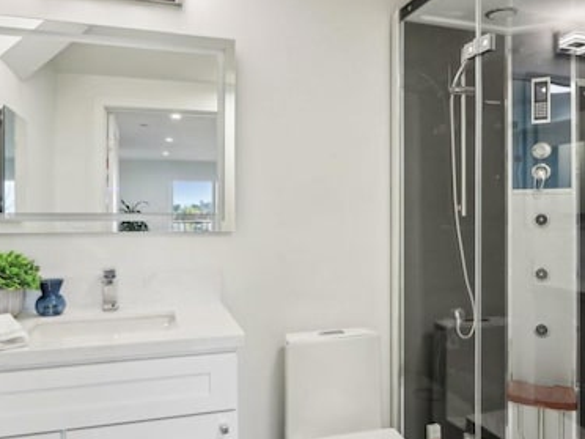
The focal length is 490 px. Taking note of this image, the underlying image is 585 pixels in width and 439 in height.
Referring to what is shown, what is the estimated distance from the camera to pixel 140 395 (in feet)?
5.09

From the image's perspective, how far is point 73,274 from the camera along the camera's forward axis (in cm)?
201

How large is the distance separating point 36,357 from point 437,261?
5.10 feet

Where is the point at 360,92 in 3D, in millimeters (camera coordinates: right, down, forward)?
(325, -599, 2318)

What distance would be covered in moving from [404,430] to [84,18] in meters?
2.27

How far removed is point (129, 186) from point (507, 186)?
148 cm

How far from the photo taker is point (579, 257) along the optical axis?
1524mm

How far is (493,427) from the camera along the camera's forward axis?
184 cm

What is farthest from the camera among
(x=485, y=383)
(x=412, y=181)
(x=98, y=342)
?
(x=412, y=181)

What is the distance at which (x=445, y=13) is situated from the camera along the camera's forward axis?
6.79 ft

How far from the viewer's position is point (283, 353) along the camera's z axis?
2223 millimetres

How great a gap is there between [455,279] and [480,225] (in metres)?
0.27

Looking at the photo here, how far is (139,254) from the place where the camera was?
6.79ft

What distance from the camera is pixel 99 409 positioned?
1516 mm

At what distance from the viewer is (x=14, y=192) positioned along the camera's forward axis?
76.6 inches

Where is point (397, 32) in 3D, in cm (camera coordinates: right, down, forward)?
(50, -89, 232)

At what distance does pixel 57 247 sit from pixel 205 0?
1195mm

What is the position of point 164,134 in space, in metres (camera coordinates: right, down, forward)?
(-0.53, -0.35, 2.08)

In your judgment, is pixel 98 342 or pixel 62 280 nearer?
pixel 98 342

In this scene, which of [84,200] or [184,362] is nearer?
[184,362]

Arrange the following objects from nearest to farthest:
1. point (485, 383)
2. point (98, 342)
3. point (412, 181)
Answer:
point (98, 342) → point (485, 383) → point (412, 181)

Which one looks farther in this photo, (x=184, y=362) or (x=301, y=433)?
(x=301, y=433)

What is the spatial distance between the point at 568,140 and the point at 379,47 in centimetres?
107
